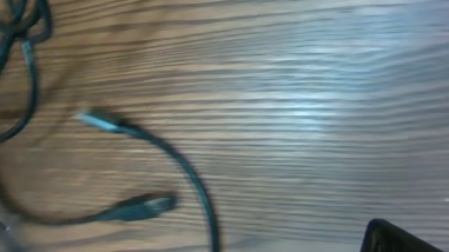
| TCP approach distance the plug located at 140,209 | 107 mm. |
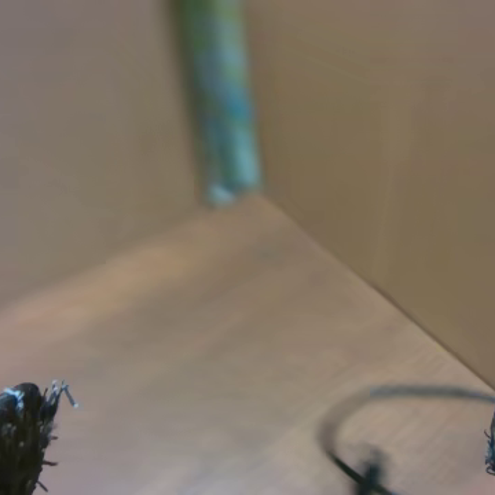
| TCP approach distance the plain brown board located at 17,158 | 311 mm. |
